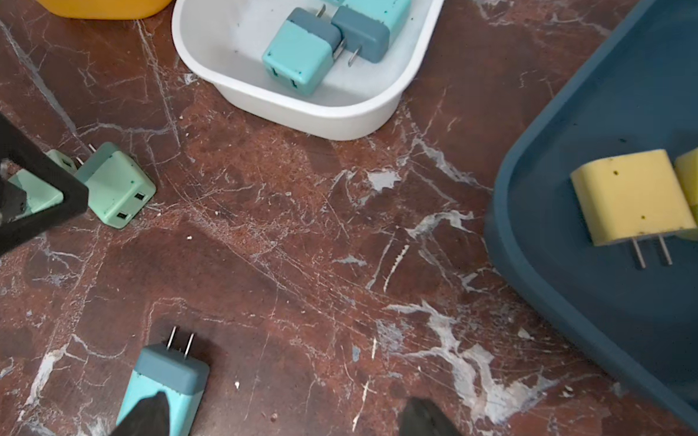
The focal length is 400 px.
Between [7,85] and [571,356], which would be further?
[7,85]

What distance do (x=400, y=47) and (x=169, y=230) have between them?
212mm

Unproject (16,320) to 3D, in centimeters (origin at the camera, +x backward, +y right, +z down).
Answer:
(-26.2, -24.6, 7.2)

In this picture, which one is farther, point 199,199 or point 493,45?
point 493,45

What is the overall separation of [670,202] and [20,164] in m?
0.338

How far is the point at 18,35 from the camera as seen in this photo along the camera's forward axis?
316mm

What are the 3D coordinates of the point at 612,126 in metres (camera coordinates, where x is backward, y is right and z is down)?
(-0.280, 0.162, -0.055)

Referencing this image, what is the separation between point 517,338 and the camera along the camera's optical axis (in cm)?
25.9

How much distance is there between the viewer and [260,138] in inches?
11.36

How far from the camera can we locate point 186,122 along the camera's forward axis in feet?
0.961

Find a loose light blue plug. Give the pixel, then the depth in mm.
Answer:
[184, 384], 228 mm

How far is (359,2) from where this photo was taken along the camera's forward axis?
0.277 m

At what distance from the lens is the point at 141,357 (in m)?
0.231

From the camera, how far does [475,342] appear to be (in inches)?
10.16

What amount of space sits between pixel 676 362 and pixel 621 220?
7.6 cm

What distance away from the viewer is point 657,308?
257mm

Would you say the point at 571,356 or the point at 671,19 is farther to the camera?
the point at 671,19

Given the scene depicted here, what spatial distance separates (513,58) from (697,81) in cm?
10.5
